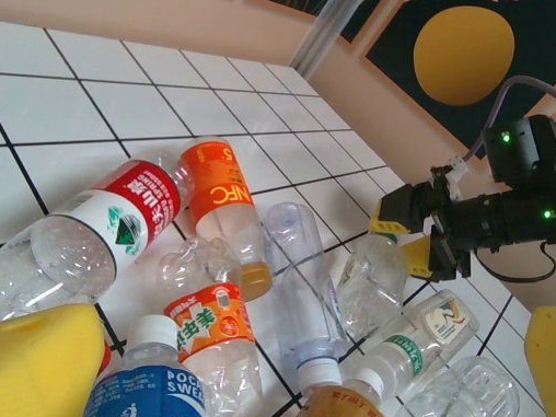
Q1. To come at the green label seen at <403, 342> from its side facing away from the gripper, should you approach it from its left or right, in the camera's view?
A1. right

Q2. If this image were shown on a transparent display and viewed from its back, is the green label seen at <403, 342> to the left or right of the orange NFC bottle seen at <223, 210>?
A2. left

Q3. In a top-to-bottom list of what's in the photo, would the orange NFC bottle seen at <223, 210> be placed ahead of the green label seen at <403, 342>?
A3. yes

